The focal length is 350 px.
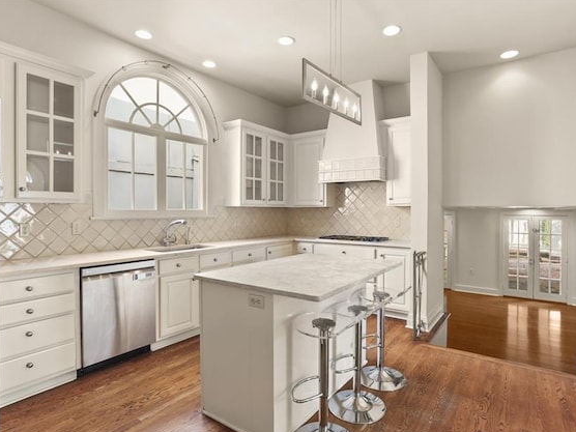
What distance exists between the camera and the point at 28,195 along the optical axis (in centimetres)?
266

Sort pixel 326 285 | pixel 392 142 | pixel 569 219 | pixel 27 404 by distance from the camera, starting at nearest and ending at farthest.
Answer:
pixel 326 285 → pixel 27 404 → pixel 392 142 → pixel 569 219

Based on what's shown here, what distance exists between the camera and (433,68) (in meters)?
3.82

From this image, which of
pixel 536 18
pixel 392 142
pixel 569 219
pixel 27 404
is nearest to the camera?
pixel 27 404

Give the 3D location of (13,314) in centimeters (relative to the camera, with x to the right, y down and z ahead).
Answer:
(-181, 65, 238)

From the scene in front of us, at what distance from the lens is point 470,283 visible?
6481 mm

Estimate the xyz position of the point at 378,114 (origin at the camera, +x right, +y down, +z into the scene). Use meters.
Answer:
(1.18, -1.32, 4.45)

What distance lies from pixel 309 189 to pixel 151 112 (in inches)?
90.6

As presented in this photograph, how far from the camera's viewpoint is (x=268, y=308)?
6.19 ft

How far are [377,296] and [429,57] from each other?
2.74m

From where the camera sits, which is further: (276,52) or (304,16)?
(276,52)

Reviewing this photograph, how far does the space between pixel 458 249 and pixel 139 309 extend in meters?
5.81

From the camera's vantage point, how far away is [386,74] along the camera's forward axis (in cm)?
425

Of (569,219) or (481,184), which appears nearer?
(481,184)

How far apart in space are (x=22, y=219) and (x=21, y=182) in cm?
41

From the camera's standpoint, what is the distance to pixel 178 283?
11.1ft

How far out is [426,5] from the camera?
2.81m

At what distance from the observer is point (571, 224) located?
18.3 feet

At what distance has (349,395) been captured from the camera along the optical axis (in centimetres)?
239

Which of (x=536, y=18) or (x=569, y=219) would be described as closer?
(x=536, y=18)

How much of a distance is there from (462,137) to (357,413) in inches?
132

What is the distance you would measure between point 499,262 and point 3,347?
22.7ft

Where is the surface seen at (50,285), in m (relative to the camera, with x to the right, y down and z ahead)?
(-1.69, 0.49, 2.55)
